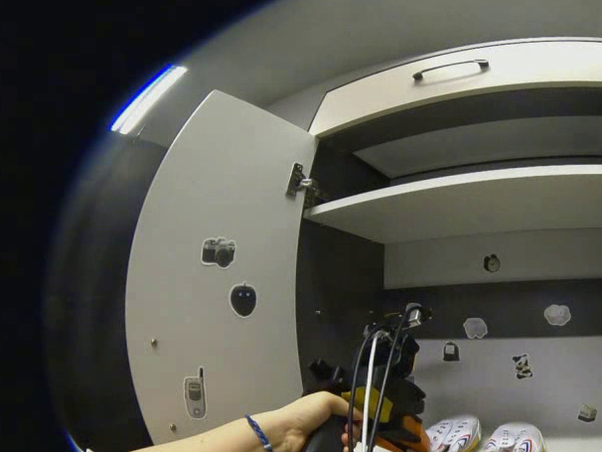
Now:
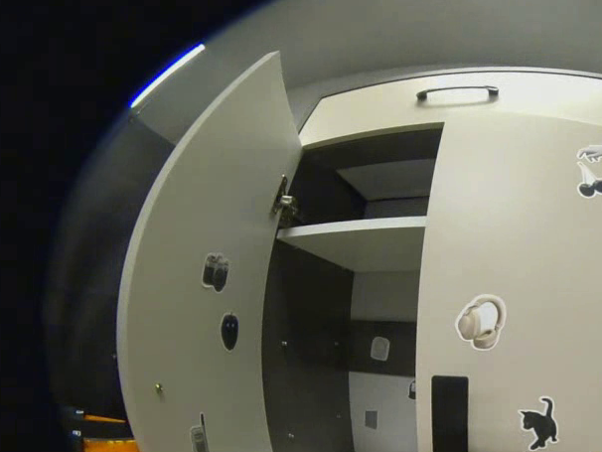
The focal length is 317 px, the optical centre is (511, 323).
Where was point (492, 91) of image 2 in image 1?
[482, 64]
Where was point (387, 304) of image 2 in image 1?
[416, 271]
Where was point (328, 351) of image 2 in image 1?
[363, 318]
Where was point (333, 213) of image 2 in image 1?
[354, 190]
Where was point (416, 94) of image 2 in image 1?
[413, 76]
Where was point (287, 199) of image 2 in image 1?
[307, 181]
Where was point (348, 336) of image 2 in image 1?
[382, 304]
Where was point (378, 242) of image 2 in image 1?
[398, 212]
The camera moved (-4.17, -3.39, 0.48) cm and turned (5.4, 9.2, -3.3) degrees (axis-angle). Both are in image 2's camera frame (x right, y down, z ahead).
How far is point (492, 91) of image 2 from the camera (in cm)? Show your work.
Same point in image 1: (482, 64)
Lens distortion: too large to triangulate
Depth ≈ 32.0 cm
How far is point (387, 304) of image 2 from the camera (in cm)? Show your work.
Same point in image 1: (416, 271)
Lens distortion: too large to triangulate
Depth ≈ 61.9 cm
